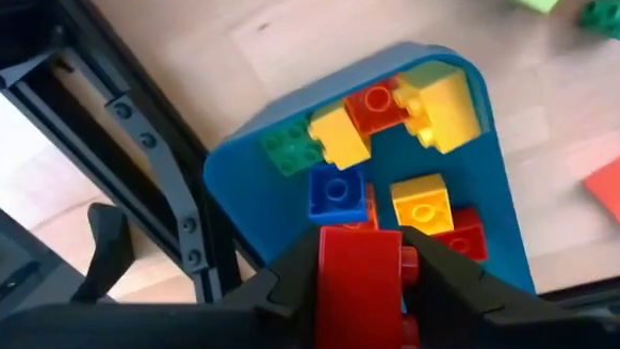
Report the depth value at the red brick at [360, 285]. -> 3 in
Which is closer to the camera if you compare the point at [329, 106] and the point at [143, 257]? -> The point at [329, 106]
When you look at this picture and think about how far things are from the camera, which would you say is nearer, the point at [97, 237] or the point at [345, 56]? -> The point at [345, 56]
From where this photo was taken, how far away is the point at [161, 51]? -> 8 in
I'm wondering how far the point at [143, 257] is from the red brick at [360, 285]. -> 11 in
